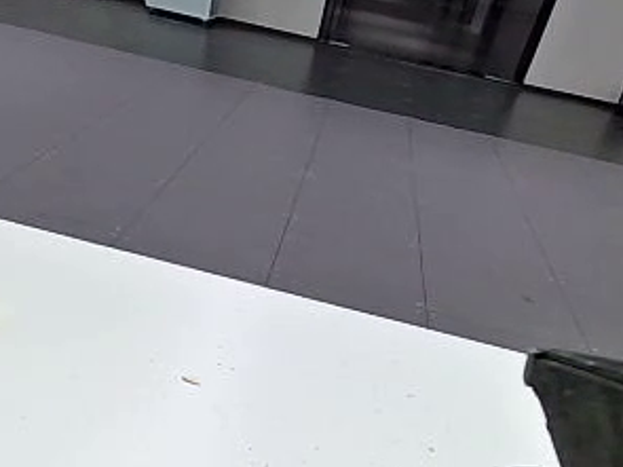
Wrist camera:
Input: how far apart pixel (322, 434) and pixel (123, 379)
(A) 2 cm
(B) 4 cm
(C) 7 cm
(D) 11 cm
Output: (D)
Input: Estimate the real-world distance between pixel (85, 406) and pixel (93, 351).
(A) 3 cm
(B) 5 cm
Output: (B)
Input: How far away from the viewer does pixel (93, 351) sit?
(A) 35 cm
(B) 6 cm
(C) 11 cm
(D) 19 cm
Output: (A)
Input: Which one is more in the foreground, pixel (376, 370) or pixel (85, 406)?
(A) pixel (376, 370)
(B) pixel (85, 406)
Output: (B)
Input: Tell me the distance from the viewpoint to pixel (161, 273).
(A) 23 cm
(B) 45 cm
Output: (B)
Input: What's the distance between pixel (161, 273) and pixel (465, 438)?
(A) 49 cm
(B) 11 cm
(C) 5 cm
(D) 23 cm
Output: (D)
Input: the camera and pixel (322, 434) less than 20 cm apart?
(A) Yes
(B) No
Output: (B)
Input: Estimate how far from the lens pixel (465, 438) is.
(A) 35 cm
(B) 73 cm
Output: (A)
